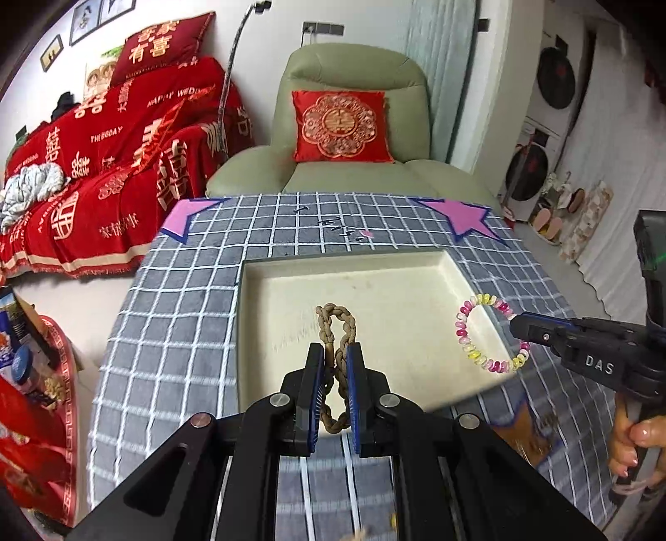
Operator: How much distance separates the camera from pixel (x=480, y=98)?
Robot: 86.0 centimetres
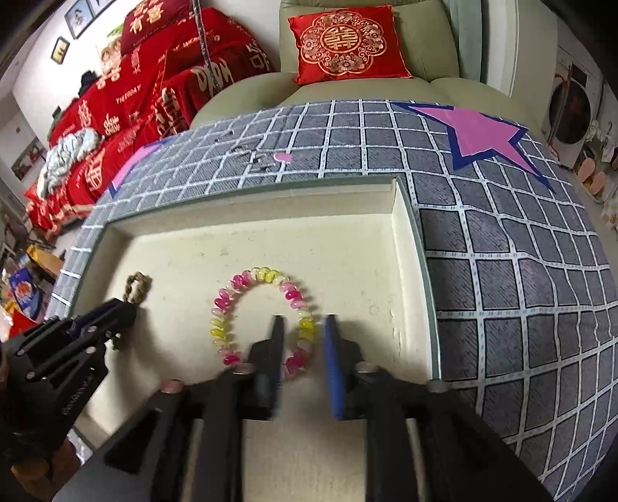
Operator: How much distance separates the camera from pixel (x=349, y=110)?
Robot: 26.3 centimetres
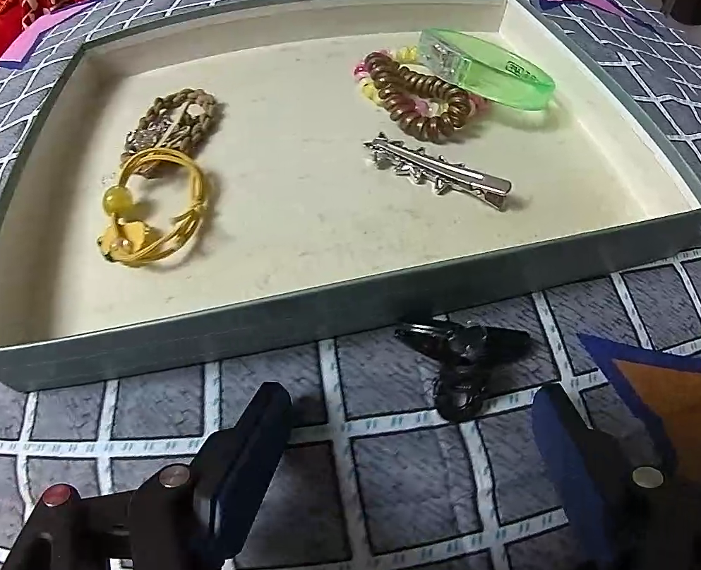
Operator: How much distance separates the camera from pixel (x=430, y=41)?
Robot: 19.2 centimetres
